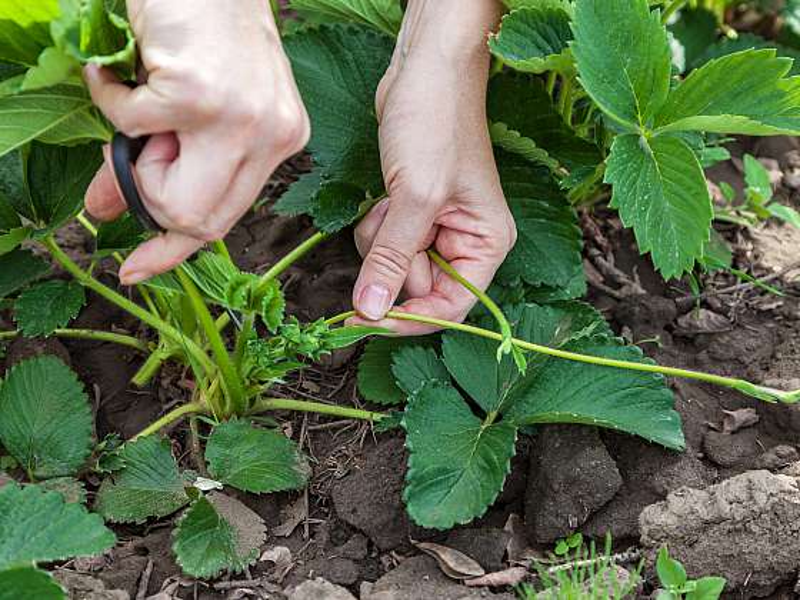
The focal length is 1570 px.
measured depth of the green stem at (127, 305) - 759 millimetres
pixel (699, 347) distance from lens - 835 millimetres
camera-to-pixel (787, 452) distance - 754 millimetres
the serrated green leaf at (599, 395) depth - 741 millimetres
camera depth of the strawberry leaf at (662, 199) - 736 millimetres
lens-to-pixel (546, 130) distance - 810 millimetres
